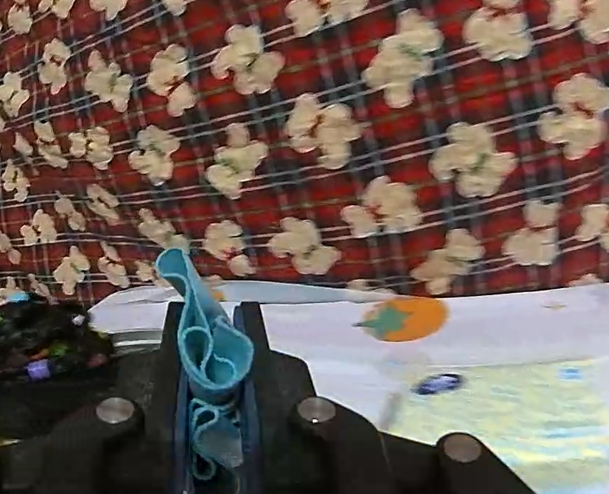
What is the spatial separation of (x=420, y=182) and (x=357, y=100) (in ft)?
0.319

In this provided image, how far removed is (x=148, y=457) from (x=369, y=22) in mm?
412

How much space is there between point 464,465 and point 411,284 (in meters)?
0.442

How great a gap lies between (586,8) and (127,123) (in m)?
0.509

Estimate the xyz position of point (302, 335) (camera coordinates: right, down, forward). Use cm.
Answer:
(-0.1, 9.1, 48.4)

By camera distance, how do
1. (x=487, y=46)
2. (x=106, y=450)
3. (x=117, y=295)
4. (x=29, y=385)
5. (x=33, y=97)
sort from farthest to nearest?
1. (x=117, y=295)
2. (x=33, y=97)
3. (x=487, y=46)
4. (x=29, y=385)
5. (x=106, y=450)

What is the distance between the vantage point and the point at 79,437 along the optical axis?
6.8cm

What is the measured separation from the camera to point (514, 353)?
374 mm

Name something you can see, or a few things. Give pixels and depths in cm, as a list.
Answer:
- folded blue cloth [211, 366]: 8.6 cm

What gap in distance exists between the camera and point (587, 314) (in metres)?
0.392

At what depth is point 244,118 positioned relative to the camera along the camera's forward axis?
1.554ft

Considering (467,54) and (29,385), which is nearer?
(29,385)

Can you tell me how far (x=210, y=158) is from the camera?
20.00 inches

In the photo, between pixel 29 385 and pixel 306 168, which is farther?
pixel 306 168

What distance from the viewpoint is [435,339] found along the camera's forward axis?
0.428 meters

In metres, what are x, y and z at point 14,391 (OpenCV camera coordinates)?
(-0.096, 0.053, 0.137)

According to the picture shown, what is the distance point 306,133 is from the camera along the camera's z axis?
1.496 feet

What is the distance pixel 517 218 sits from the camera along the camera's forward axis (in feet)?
1.410
